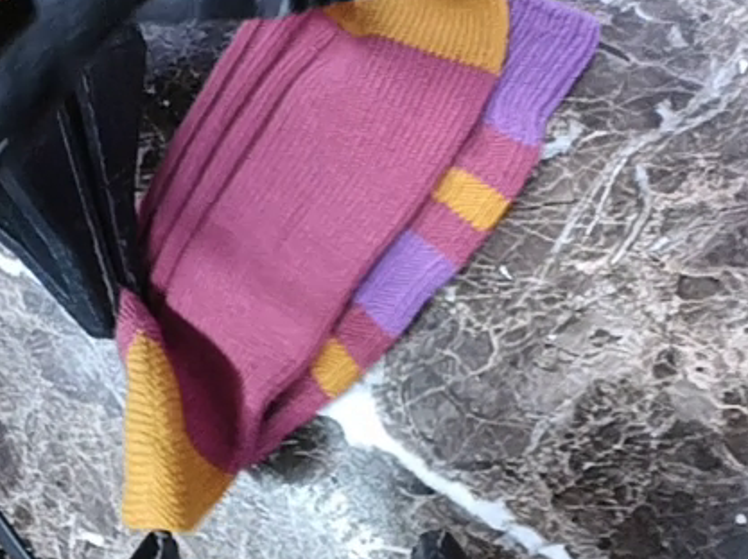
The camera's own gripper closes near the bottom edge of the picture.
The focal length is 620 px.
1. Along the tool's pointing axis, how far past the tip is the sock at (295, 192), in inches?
Counting only the direction the gripper points, the sock at (295, 192) is ahead of the jaw tips by 3.7 in.
